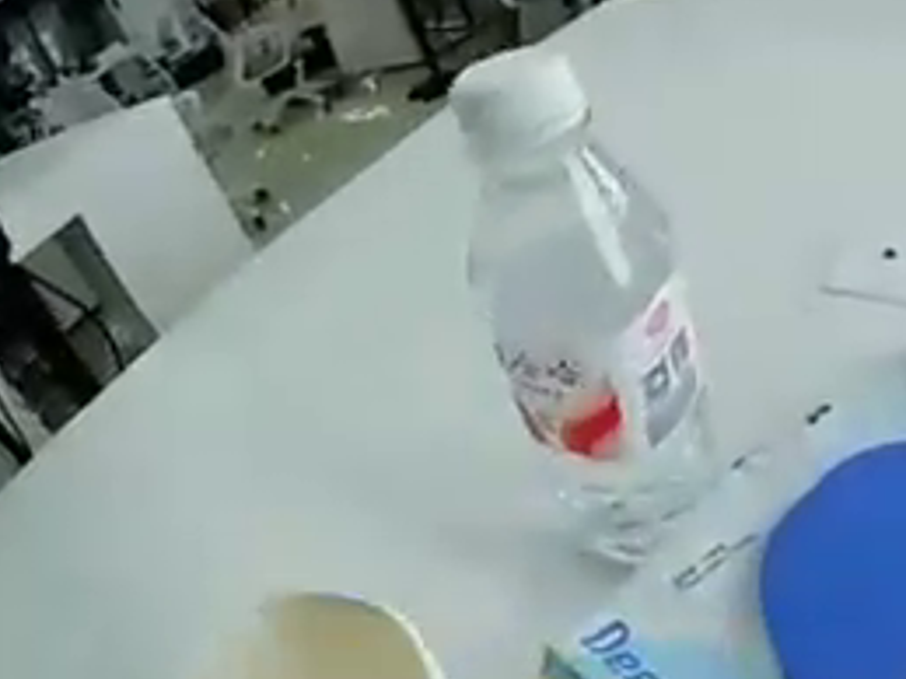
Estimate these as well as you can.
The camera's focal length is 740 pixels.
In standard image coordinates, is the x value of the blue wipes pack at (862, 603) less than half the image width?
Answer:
no
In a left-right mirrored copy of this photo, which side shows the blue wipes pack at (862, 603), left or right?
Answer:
left
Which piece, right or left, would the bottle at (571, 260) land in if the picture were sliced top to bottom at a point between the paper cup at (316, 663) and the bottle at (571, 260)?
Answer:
right
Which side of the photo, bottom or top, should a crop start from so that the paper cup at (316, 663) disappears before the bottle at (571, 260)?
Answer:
bottom
